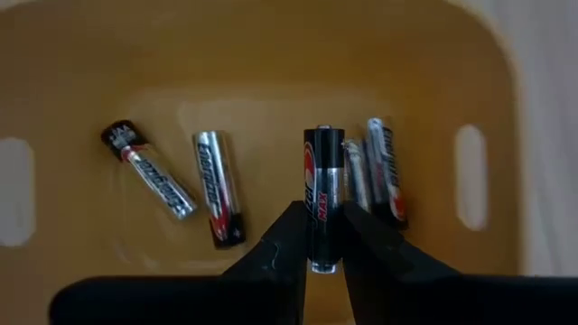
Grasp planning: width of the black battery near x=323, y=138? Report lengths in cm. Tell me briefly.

The real width of the black battery near x=323, y=138 is roughly 1.2 cm.

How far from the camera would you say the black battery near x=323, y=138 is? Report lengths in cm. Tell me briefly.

From the lens, the black battery near x=323, y=138 is about 9.2 cm away.

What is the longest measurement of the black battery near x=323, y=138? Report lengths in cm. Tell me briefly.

The length of the black battery near x=323, y=138 is about 4.6 cm.

